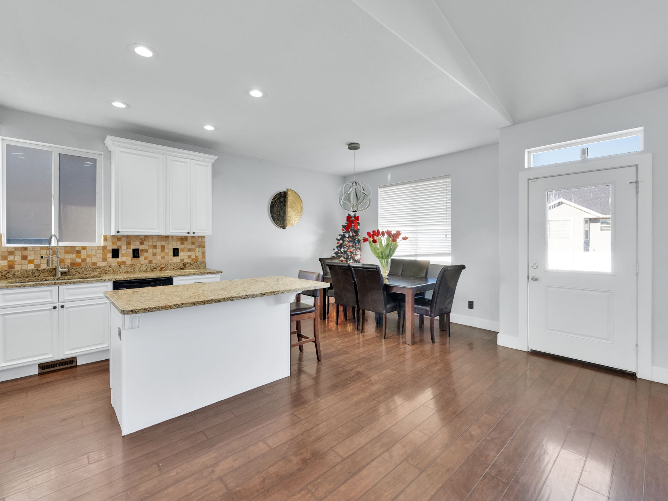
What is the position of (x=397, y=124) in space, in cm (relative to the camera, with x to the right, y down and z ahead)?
(75, -148, 360)

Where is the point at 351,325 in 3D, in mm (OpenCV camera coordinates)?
(270, 1161, 4702)

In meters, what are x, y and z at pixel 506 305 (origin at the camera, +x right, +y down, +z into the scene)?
(2.10, 0.67, 3.76)

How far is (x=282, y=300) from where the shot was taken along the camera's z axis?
2.73 metres

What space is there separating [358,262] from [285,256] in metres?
1.47

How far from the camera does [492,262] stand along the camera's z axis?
14.6 ft

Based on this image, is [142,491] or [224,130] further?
[224,130]

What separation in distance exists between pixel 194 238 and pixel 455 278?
3656 mm

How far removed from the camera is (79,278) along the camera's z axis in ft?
10.5

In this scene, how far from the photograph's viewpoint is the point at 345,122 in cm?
352

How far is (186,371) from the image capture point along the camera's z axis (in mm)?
2191

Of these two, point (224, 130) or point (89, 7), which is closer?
point (89, 7)

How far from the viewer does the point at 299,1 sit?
1712mm

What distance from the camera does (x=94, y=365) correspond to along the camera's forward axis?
3.11 meters

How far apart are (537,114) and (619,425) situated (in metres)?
2.98

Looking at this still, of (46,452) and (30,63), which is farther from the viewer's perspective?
(30,63)

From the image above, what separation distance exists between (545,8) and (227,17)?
2097mm

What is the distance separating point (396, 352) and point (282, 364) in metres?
1.42

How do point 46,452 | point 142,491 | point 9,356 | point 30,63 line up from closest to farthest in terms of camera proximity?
point 142,491, point 46,452, point 30,63, point 9,356

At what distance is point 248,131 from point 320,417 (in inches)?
128

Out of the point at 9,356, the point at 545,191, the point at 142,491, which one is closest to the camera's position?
the point at 142,491

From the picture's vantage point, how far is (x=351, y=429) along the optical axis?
6.78 feet

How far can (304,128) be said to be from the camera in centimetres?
369
